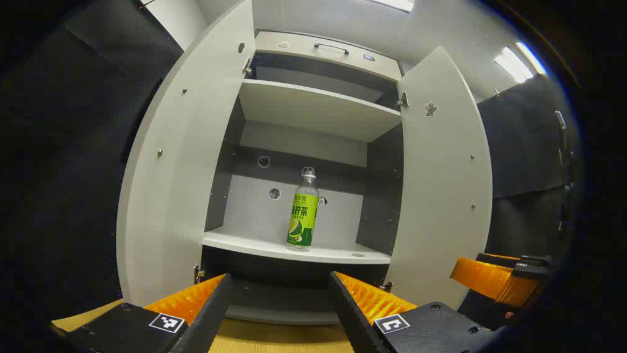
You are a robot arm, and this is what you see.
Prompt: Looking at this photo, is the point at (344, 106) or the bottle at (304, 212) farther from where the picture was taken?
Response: The point at (344, 106), it's more distant.

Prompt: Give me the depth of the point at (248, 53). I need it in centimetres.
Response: Estimated at 40.3 centimetres.

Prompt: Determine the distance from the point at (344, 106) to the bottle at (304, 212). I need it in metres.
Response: Roughly 0.332 metres in a straight line.

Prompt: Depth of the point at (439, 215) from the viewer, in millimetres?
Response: 321 millimetres or so.

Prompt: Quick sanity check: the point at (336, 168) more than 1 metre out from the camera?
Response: No

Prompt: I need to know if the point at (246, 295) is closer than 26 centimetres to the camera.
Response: No

